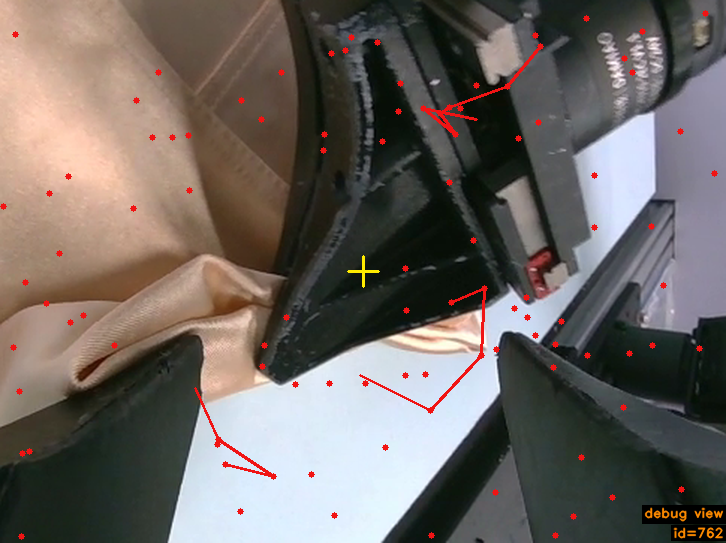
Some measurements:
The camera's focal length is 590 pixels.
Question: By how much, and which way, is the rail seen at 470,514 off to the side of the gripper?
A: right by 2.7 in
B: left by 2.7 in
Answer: A: right by 2.7 in

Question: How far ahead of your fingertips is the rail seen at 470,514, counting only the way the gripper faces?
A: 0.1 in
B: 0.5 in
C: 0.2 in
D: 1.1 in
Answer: D: 1.1 in

